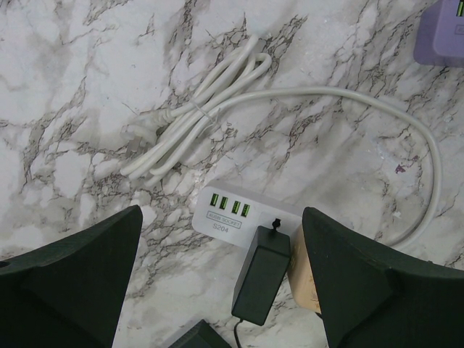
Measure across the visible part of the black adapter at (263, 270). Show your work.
Physical size ≈ 8.1 cm
Edge pixels: (244, 320), (278, 232)
Size in pixels = √((278 − 244)² + (320 − 232)²) = 94 px
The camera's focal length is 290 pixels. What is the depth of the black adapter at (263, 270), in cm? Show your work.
Distance = focal length × physical size / size in pixels = 290 × 8.1 / 94 = 25.0 cm
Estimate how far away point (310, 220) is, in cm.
13.3
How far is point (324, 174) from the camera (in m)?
0.285
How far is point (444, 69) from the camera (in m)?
0.257
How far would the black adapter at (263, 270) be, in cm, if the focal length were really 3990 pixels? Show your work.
Distance = focal length × physical size / size in pixels = 3990 × 8.1 / 94 = 343.8 cm
